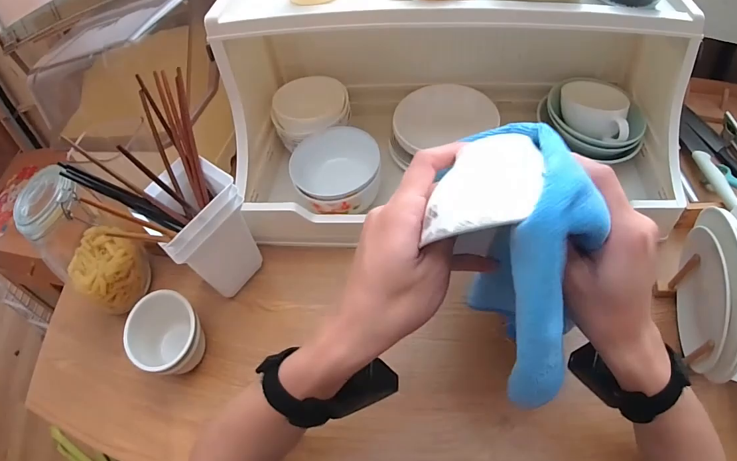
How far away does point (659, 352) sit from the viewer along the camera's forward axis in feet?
0.736

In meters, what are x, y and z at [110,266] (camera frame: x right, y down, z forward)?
(-0.328, 0.051, 0.442)

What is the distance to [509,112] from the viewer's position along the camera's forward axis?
59.2 cm

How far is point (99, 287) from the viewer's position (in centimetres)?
43.3

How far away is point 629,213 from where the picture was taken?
0.681 feet

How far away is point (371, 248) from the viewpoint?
243 millimetres

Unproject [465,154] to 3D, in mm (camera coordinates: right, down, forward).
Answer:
(59, -46, 239)

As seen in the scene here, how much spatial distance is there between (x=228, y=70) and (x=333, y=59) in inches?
7.99

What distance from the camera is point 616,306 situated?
21.2cm

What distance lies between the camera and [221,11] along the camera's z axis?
0.389 meters

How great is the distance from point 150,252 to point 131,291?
75mm

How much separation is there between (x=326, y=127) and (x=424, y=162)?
0.317 metres

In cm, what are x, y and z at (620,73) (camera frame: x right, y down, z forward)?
(39.8, -24.3, 52.0)

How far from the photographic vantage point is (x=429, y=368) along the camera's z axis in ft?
1.359

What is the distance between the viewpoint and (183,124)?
0.401 meters
